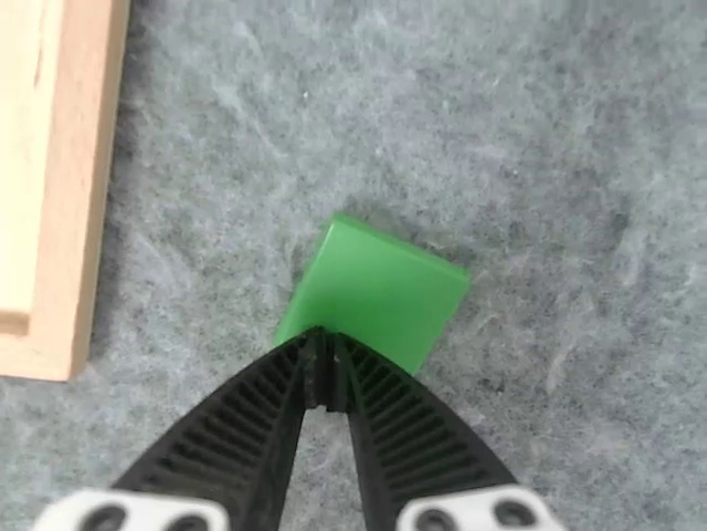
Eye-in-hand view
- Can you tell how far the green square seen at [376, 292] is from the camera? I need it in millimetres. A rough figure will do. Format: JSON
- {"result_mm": 118}
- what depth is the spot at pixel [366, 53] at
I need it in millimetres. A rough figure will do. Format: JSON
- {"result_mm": 116}
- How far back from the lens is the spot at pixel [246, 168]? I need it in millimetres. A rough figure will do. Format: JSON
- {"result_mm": 117}
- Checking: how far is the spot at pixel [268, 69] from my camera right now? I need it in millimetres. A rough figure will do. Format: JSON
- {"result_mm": 114}
